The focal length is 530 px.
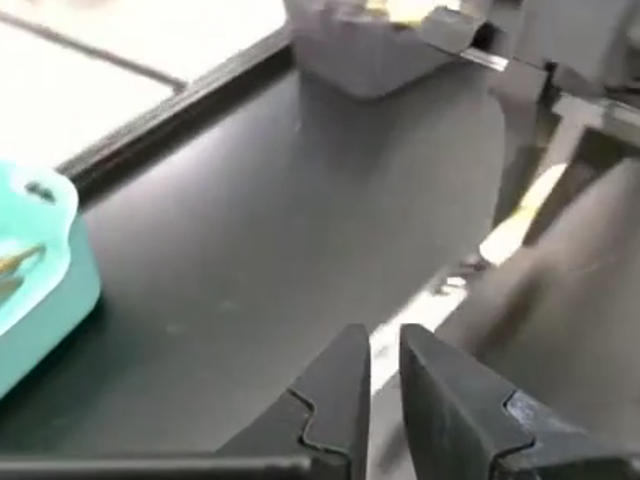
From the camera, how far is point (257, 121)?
19.51 inches

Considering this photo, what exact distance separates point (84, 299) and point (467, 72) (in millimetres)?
409

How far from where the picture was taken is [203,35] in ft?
8.216

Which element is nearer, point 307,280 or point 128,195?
point 307,280

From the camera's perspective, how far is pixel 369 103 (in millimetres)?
502

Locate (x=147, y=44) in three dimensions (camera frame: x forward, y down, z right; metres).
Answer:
(2.481, -0.898, -0.793)

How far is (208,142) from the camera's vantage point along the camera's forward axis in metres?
0.475

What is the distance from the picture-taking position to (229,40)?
8.016 ft

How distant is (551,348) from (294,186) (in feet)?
0.734

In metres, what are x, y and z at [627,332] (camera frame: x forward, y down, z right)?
(0.305, 0.055, 0.183)

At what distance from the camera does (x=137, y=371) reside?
0.316m

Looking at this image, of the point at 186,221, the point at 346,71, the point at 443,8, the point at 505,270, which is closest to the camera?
the point at 443,8

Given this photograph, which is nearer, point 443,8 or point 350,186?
point 443,8

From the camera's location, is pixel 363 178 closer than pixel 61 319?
No

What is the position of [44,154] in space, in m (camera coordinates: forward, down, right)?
(1.938, -0.308, -0.993)

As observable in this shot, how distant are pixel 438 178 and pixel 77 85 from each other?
224.5 centimetres

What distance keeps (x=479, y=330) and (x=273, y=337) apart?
125 millimetres

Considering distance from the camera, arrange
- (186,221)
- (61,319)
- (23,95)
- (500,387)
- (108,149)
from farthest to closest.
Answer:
1. (23,95)
2. (108,149)
3. (186,221)
4. (61,319)
5. (500,387)

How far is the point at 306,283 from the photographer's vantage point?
35.3 centimetres

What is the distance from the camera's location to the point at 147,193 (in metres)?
0.433

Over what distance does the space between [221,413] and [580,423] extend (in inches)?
7.58

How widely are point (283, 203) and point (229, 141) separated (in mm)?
101

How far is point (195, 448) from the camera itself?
279 mm
